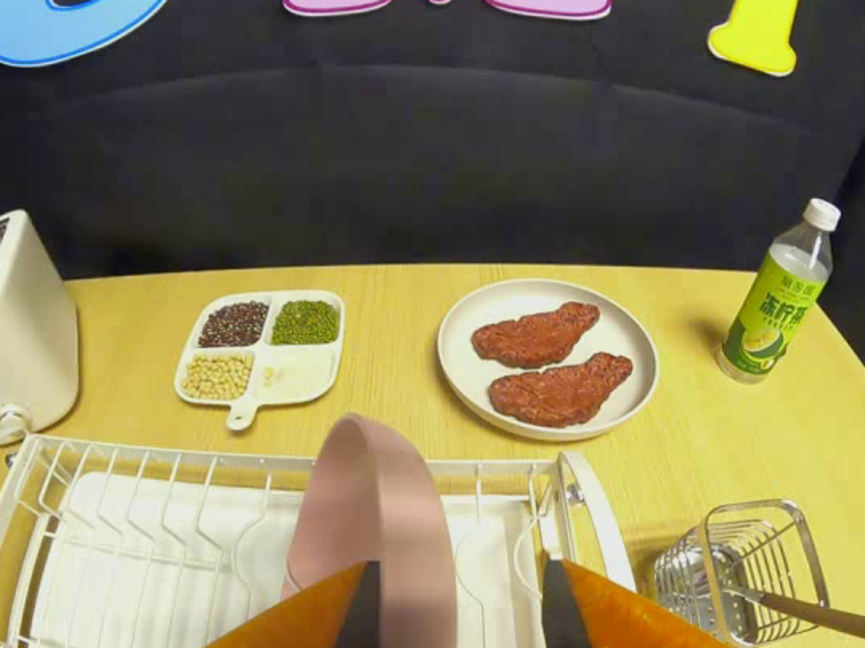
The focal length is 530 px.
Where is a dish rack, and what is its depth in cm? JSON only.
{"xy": [124, 565], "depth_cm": 28.9}
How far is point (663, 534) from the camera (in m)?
0.350
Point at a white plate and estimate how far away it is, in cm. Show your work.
Pixel: (523, 295)
Opposite edges: (438, 360), (657, 360)
Size in pixels = 657 - 438 = 219 px
Real size: about 19.8 cm
Depth = focal length * real size / size in pixels = 530 * 19.8 / 219 = 47.9 cm
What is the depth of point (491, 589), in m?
0.305
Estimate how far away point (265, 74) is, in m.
0.427
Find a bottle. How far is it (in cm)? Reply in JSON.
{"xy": [795, 271], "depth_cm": 37.8}
